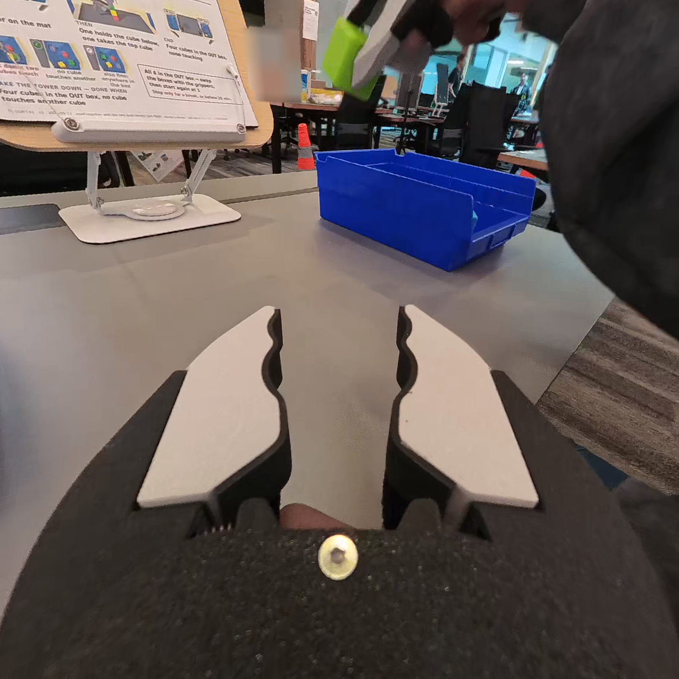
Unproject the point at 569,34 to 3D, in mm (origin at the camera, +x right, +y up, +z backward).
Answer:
(181, 240, -246)

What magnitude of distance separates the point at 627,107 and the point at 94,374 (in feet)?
1.44

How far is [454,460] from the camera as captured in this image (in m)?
0.07

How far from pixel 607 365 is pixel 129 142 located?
1.86m

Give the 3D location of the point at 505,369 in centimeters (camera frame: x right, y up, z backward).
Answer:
(14.7, -2.6, -28.5)

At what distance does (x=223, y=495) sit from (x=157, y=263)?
1.306ft

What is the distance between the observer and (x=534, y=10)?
0.855 ft

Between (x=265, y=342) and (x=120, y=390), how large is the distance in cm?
18.9

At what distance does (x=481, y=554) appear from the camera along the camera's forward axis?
50mm

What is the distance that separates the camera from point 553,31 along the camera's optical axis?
0.865 feet

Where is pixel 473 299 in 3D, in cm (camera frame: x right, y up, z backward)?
(16.0, 4.8, -38.1)

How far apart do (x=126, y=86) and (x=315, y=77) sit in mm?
3873

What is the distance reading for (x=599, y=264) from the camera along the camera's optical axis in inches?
11.18

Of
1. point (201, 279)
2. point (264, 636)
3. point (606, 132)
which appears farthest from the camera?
point (201, 279)

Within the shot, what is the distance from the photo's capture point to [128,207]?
1.667ft

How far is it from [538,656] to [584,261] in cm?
34.8

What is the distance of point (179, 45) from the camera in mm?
396

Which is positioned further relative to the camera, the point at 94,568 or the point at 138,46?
the point at 138,46

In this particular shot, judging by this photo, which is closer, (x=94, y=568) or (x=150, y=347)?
(x=94, y=568)

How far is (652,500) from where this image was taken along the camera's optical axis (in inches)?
11.39

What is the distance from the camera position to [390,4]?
0.832 ft

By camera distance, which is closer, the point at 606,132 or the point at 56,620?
the point at 56,620

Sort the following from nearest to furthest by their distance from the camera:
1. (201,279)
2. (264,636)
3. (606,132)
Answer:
(264,636), (606,132), (201,279)
